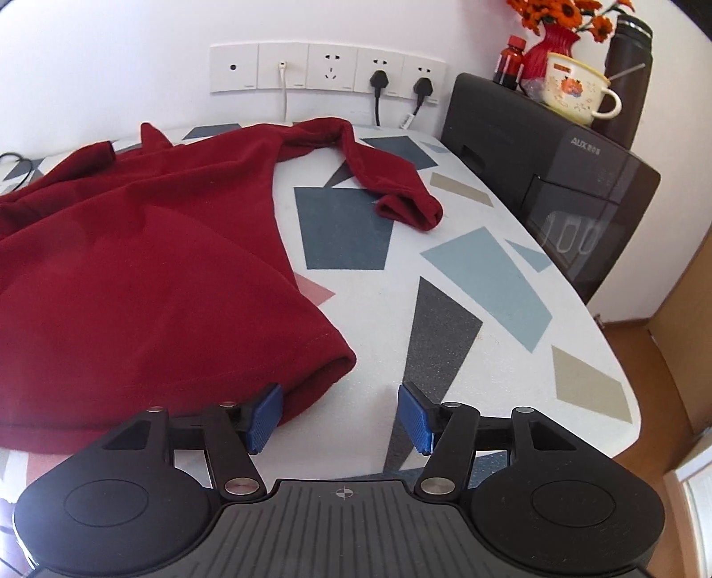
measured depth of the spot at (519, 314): 241 mm
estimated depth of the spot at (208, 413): 86 mm
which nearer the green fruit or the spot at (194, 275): not visible
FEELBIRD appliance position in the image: can't see any FEELBIRD appliance
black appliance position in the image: (556, 177)
